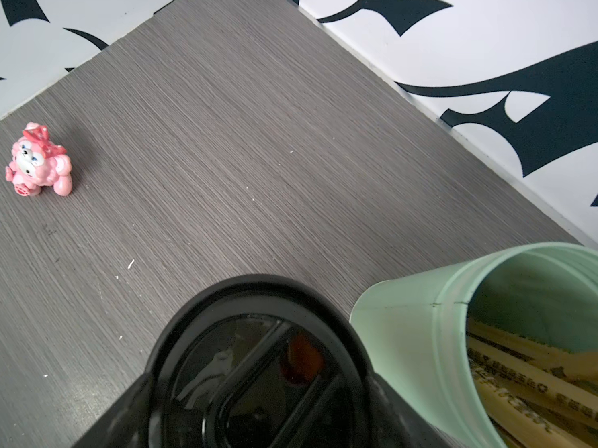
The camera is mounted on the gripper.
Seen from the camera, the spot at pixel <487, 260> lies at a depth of 0.145 m.
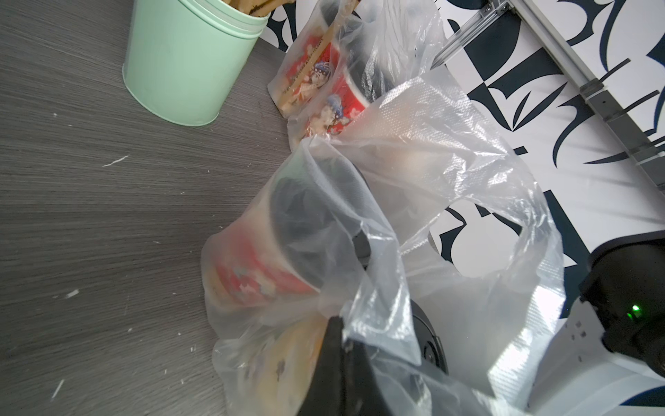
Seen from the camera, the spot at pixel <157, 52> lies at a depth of 0.218 m.
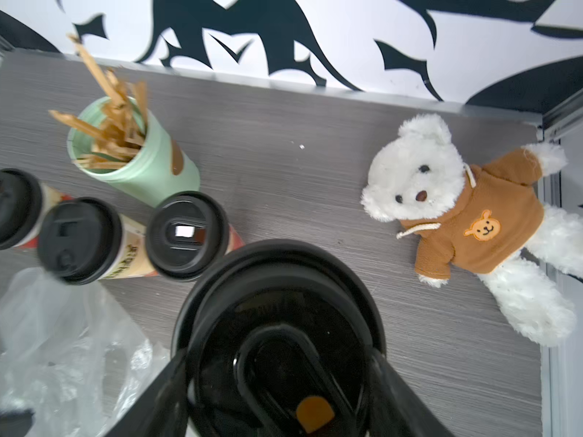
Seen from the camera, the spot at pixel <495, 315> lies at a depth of 0.377 m.
